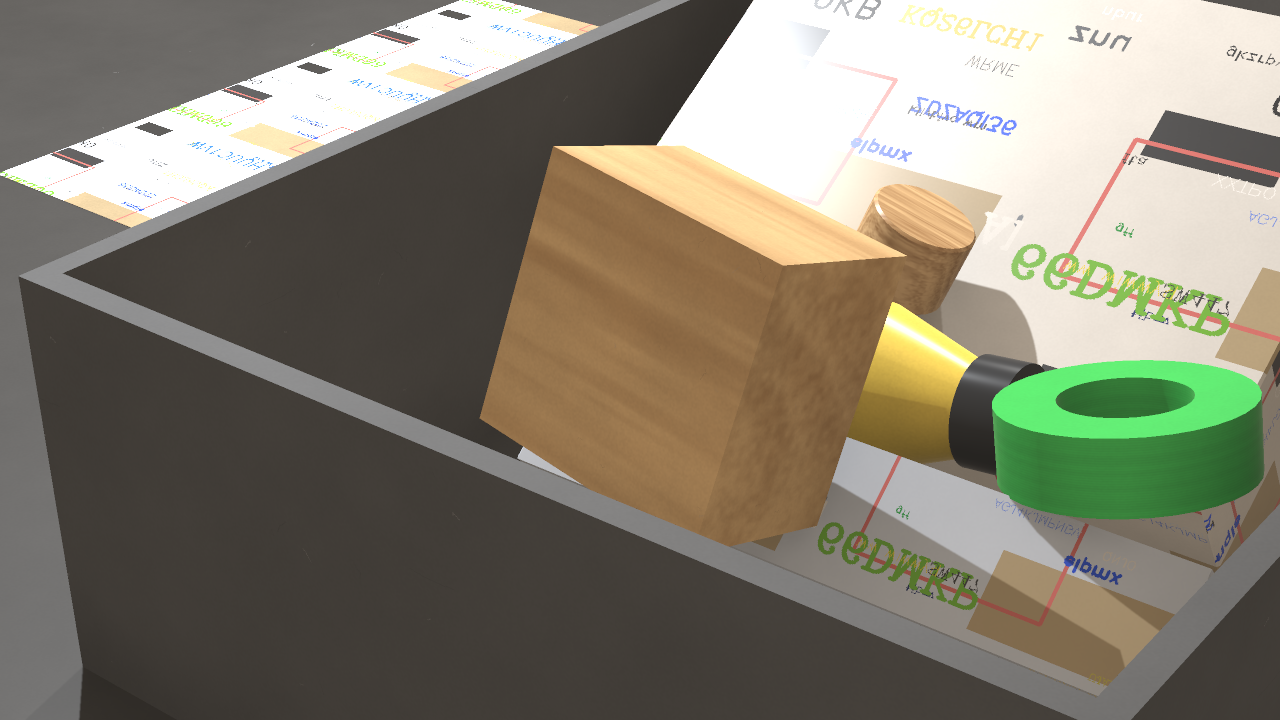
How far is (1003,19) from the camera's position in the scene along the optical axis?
0.657 m

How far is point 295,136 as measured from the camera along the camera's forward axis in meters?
0.920

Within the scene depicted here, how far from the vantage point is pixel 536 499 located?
1.421 feet

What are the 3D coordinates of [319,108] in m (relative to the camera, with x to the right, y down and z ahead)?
(-0.145, -0.113, 0.949)

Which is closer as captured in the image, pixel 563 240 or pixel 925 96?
pixel 563 240

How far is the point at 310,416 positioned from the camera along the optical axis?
471 millimetres

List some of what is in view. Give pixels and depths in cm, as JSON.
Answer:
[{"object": "cylinder", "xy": [922, 239], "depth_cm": 57.9}]

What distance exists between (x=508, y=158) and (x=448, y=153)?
2.9 cm

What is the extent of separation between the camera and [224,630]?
20.79 inches

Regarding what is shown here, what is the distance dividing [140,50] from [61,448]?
51.4cm

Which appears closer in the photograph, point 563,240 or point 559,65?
point 563,240

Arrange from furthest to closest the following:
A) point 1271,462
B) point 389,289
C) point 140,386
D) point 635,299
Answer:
point 389,289
point 1271,462
point 140,386
point 635,299

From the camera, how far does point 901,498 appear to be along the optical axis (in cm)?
50.3

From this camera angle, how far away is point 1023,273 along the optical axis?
1.976 feet

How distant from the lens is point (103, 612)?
562 millimetres

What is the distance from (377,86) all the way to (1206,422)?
578mm

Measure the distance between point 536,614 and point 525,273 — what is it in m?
0.091

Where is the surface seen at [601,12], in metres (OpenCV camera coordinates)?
(-0.019, -0.175, 1.062)
